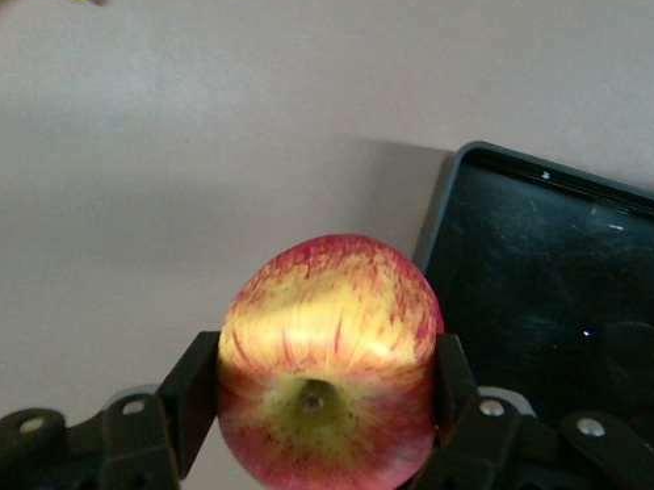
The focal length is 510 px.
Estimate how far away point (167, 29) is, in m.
0.394
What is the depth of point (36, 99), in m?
0.404
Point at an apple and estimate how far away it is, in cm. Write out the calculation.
Position in the image: (328, 378)
Opposite edges: (218, 362), (434, 362)
Size in the image = 434 - 218 = 216 px
Actual size ≈ 5.9 cm
Distance = focal length × actual size / size in the image = 510 × 5.9 / 216 = 13.9 cm
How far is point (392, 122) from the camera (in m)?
0.394
